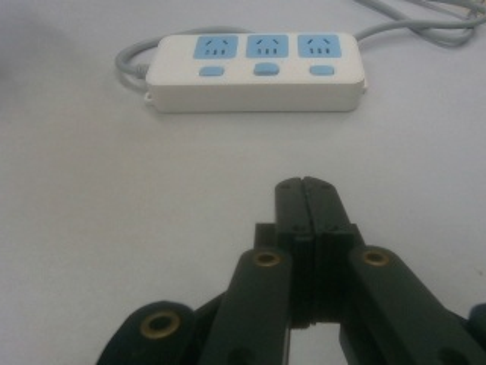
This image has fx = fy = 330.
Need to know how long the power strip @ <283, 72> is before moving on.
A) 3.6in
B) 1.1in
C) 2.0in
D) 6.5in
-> D) 6.5in
